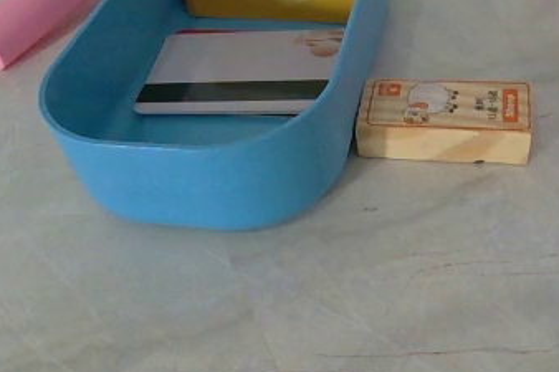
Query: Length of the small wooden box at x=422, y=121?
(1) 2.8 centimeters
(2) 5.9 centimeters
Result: 2
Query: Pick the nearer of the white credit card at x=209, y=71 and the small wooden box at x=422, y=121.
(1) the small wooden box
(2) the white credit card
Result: 1
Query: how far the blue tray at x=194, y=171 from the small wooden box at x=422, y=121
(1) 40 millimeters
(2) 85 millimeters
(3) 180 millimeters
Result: 2
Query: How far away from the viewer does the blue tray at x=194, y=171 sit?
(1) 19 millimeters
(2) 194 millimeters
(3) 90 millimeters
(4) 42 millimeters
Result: 2
